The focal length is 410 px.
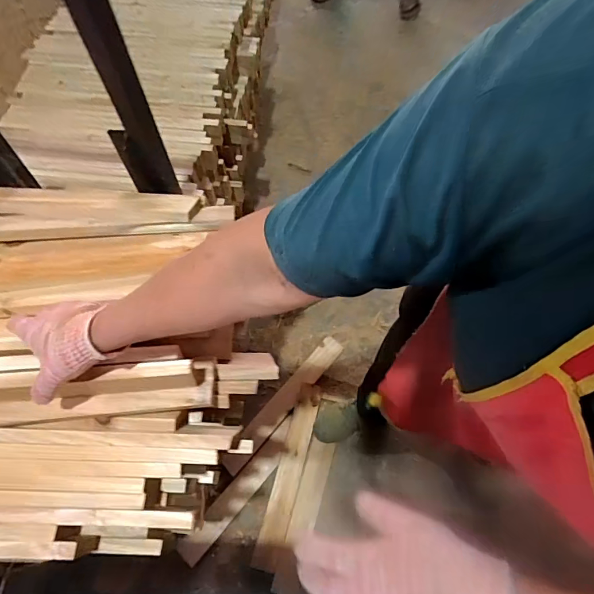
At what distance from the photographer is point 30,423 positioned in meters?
0.565

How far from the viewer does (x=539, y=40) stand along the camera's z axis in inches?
7.00

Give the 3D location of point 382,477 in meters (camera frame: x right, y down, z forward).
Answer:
(0.260, 0.548, 1.256)

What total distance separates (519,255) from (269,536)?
117.2 centimetres

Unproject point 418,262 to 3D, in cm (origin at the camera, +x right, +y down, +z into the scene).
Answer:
(7.8, -2.2, 26.8)

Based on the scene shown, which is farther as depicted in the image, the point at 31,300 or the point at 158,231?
the point at 158,231

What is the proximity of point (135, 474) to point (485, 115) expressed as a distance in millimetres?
564

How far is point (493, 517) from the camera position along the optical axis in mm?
1169

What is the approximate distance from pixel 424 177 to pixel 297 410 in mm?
1154

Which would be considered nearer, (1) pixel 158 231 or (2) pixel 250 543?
(1) pixel 158 231

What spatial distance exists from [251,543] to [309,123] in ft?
5.379

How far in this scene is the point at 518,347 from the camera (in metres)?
0.261

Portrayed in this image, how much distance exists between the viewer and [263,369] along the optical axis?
64.3 cm

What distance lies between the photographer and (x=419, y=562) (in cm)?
35.3

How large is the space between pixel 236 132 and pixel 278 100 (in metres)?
0.772

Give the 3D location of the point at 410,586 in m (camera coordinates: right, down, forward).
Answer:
(0.095, 0.242, 0.347)

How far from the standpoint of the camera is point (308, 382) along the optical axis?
1.345 metres

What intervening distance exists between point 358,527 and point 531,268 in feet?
3.814

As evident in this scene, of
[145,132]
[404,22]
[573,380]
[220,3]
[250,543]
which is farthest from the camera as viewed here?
[404,22]

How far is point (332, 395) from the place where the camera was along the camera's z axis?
133.6 centimetres

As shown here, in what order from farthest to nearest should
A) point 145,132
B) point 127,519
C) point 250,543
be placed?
1. point 250,543
2. point 145,132
3. point 127,519

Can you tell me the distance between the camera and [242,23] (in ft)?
4.254
